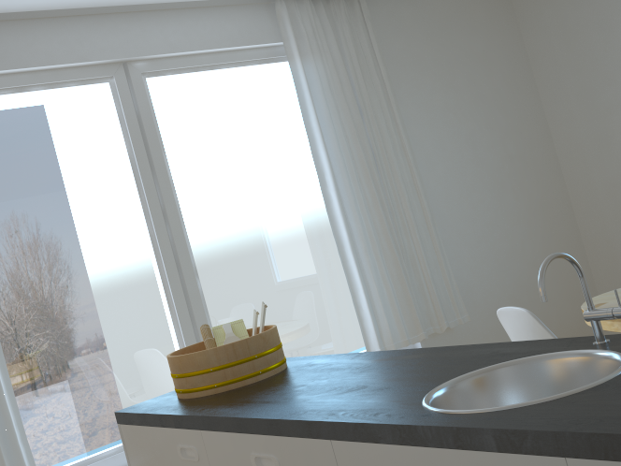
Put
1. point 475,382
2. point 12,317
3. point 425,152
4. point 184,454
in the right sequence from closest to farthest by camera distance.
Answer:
point 475,382
point 184,454
point 12,317
point 425,152

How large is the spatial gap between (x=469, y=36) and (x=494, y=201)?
1.13m

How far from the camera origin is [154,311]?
409 centimetres

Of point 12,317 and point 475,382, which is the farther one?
point 12,317

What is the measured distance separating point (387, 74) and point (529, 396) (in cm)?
345

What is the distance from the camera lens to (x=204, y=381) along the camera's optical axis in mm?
2556

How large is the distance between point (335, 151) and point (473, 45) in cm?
156

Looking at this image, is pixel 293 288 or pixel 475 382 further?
pixel 293 288

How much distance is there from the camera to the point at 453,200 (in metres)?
5.27

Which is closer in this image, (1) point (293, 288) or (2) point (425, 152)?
(1) point (293, 288)

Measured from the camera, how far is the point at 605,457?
123 centimetres

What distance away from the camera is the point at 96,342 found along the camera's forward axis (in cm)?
389

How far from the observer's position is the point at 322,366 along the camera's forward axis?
2.53m

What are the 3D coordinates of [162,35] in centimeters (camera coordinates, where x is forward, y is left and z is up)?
(426, 77, 103)

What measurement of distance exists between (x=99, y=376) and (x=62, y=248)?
630mm

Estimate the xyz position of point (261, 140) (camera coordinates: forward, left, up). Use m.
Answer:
(4.62, 0.28, 0.52)

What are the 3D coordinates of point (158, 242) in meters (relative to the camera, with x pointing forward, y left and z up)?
(4.12, 0.76, -0.05)

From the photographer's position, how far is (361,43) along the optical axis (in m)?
4.99

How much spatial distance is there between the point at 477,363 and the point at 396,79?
3.45 meters

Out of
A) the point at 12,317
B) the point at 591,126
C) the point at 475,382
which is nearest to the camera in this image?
the point at 475,382

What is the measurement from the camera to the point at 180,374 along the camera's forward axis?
2.60 metres

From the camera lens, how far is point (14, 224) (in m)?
3.75

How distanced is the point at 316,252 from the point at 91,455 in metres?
1.66
